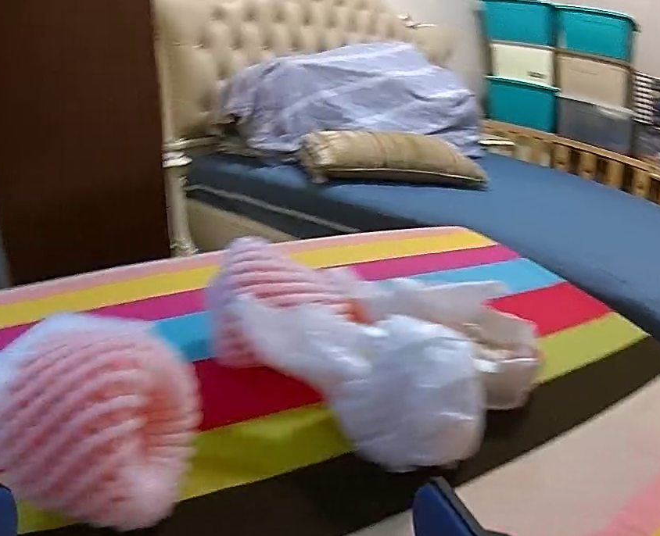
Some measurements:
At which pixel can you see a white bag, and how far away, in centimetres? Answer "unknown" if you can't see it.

(x=407, y=386), 19 centimetres

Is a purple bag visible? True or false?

False

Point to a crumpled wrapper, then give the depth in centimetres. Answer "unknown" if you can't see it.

(x=502, y=358), 27 centimetres

